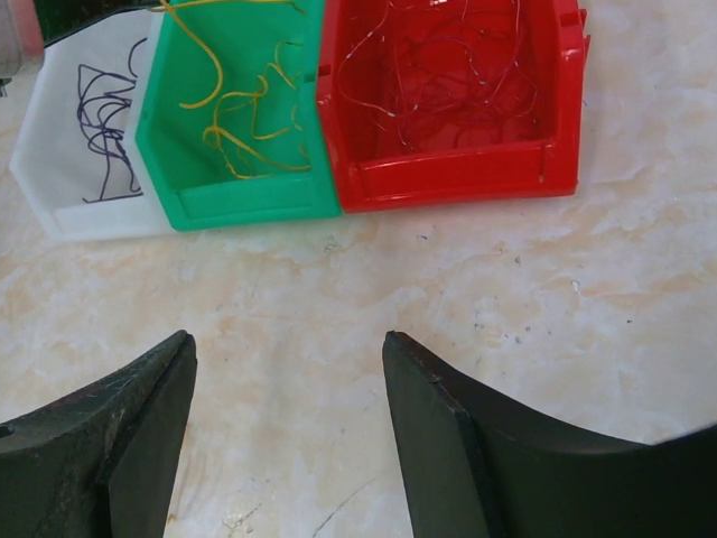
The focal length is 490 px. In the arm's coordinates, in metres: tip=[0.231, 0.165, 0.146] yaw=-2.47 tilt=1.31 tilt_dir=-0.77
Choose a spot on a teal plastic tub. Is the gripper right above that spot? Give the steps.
Teal plastic tub: at (210, 201)
Spot straight below the gripper: (400, 401)
Offset right in the picture ≈ -0.100 m
Offset up in the picture ≈ 0.124 m
Picture right, in the arm's axes = (cos(yaw), sin(yaw)) = (cos(-2.47), sin(-2.47)) = (-0.783, -0.622)
Picture up, in the arm's axes = (-sin(yaw), cos(yaw)) = (0.622, -0.783)
Move = offset right · picture right + offset up · picture up = -0.100 · (-0.783, -0.622) + 0.124 · (0.622, -0.783) = (0.155, -0.035) m
Goal = tip + move = (0.231, 0.165) + (0.155, -0.035) = (0.386, 0.130) m
Length of the move = √(0.155² + (-0.035)²) = 0.159 m
Lined up (within 0.02 m)? 0.159 ≥ 0.02, so no
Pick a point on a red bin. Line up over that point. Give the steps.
Red bin: at (450, 75)
Spot straight below the gripper: (400, 401)
Offset right in the picture ≈ 0.053 m
Offset up in the picture ≈ 0.198 m
Picture right, in the arm's axes = (cos(yaw), sin(yaw)) = (cos(-2.47), sin(-2.47)) = (-0.783, -0.622)
Picture up, in the arm's axes = (-sin(yaw), cos(yaw)) = (0.622, -0.783)
Move = offset right · picture right + offset up · picture up = 0.053 · (-0.783, -0.622) + 0.198 · (0.622, -0.783) = (0.082, -0.188) m
Goal = tip + move = (0.231, 0.165) + (0.082, -0.188) = (0.313, -0.023) m
Length of the move = √(0.082² + (-0.188)²) = 0.205 m
Lined up before the move (within 0.02 m)? 0.205 ≥ 0.02, so no
